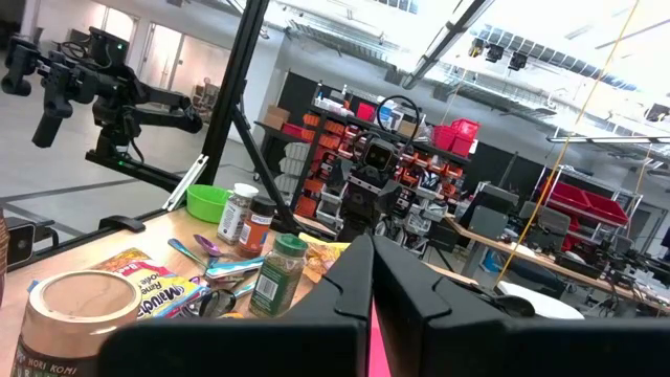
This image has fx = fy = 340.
how much behind the spot at x=306, y=209 is the spot at x=570, y=100
Measure in m.
1.32

Compute the depth of the spot at x=76, y=314 in camera coordinates. Measure in m.
0.22

What's the camera's distance to the spot at x=213, y=30, in m?
4.39

Which one is deeper in the image, the spot at x=508, y=40 or the spot at x=246, y=191?
spot at x=508, y=40

